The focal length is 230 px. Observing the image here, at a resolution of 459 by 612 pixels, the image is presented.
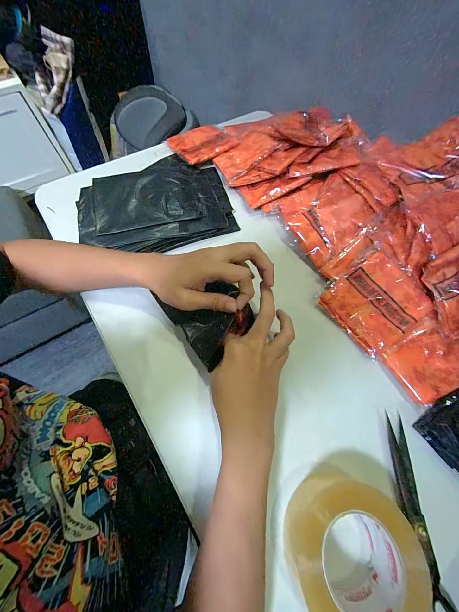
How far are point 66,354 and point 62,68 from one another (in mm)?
1061

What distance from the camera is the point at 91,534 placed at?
23.1cm

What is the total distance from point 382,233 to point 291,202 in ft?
0.523

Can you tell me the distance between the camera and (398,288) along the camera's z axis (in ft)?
1.133

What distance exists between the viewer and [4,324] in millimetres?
811

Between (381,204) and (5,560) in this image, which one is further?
(381,204)

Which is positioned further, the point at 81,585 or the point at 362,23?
the point at 362,23

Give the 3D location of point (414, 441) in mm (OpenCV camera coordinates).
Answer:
(245, 180, 304)

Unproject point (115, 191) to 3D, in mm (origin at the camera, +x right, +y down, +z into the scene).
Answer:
(-209, -209, 420)

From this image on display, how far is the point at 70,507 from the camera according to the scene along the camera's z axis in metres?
0.261

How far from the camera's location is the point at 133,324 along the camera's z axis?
352 mm

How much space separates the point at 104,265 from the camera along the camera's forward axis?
30.3 centimetres

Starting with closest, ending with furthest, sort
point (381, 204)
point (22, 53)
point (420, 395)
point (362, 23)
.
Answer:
point (420, 395)
point (381, 204)
point (362, 23)
point (22, 53)

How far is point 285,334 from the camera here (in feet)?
0.882

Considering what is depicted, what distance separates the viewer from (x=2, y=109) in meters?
0.803

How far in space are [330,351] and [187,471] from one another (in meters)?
0.253

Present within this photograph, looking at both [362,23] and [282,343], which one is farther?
[362,23]

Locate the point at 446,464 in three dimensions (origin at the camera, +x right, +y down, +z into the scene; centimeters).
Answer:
(28.3, 20.6, 29.9)

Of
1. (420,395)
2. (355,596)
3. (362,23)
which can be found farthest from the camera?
(362,23)

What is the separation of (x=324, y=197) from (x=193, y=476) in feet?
1.494

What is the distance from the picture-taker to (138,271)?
0.946ft

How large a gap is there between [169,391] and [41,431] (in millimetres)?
161

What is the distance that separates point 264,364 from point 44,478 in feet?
0.916
